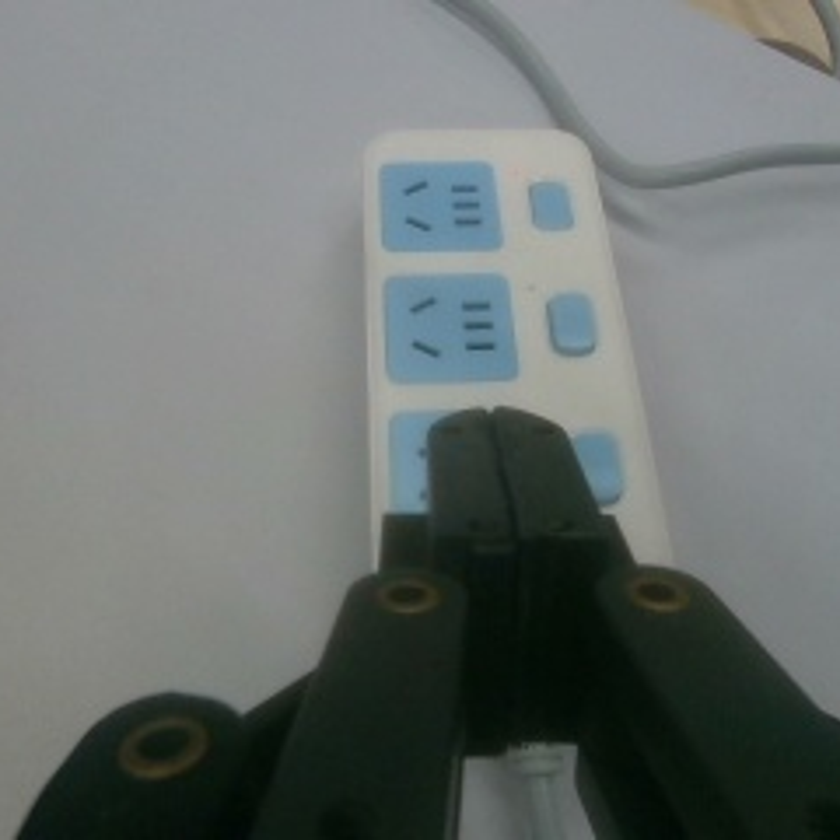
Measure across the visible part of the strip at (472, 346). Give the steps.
True size ≈ 7.0 cm
Edge pixels: (369, 346), (631, 346)
Size in pixels = 631 − 369 = 262 px
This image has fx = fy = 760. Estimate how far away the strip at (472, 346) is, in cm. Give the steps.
Depth = focal length × true size ÷ size in pixels = 760 × 7.0 ÷ 262 = 20.3 cm
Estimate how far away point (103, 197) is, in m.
0.255
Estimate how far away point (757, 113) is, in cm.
29.0
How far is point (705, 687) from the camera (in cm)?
6.0
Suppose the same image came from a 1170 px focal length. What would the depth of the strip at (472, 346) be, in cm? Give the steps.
Depth = focal length × true size ÷ size in pixels = 1170 × 7.0 ÷ 262 = 31.3 cm
